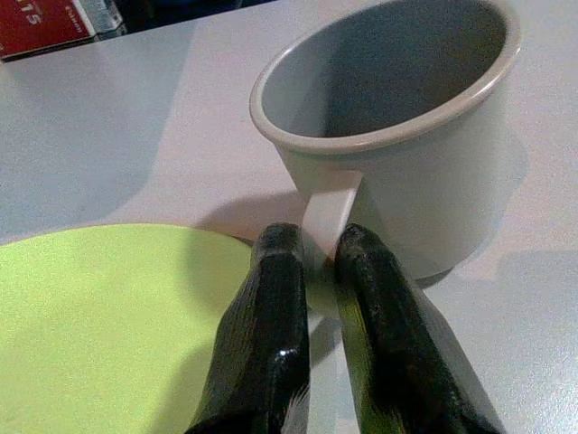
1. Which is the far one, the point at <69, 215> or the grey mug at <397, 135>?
point at <69, 215>
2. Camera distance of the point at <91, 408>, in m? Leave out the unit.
0.143
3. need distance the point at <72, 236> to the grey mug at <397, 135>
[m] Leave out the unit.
0.180
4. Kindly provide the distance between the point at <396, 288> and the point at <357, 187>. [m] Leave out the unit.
0.039
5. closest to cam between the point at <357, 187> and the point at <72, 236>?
point at <357, 187>
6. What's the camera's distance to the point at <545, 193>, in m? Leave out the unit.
0.161
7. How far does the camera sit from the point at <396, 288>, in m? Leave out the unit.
0.067
